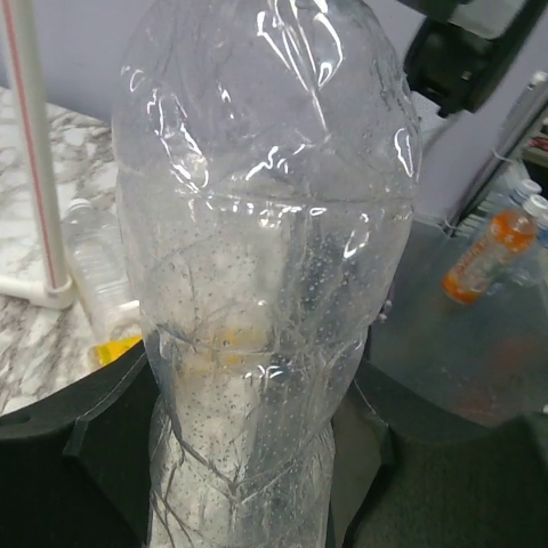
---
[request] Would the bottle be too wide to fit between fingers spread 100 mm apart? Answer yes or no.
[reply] no
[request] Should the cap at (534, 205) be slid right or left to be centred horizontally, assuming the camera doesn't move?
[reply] left
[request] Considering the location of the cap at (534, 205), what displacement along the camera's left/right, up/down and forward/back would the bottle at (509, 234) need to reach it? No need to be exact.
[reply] 32 mm right, 41 mm up, 10 mm back
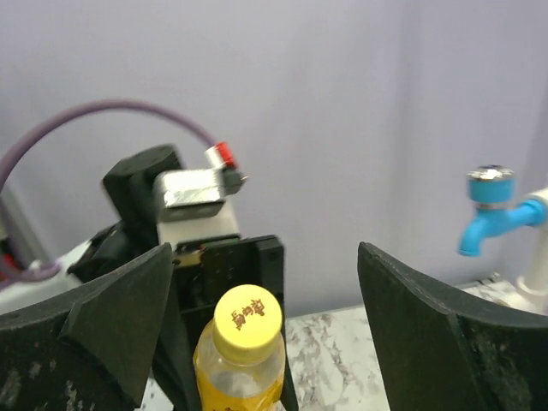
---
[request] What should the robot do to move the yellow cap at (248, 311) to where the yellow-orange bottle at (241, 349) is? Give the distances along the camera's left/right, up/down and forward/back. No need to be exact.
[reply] 3 mm left, 14 mm down, 7 mm back
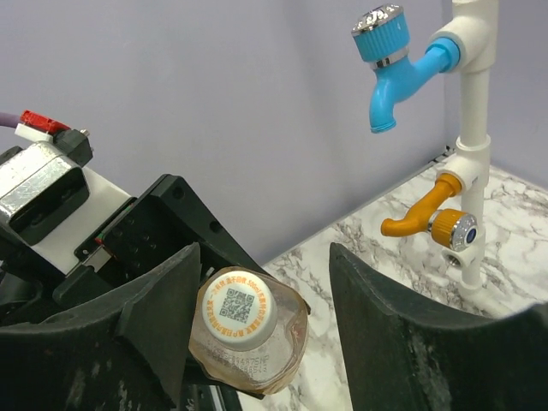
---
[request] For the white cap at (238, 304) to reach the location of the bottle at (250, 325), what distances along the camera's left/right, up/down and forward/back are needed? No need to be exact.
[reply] 5 mm right, 8 mm down, 3 mm back
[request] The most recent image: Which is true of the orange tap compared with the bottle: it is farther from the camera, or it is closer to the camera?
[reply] farther
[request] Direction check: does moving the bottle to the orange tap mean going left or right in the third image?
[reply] right
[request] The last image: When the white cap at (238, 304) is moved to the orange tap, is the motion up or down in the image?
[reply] up
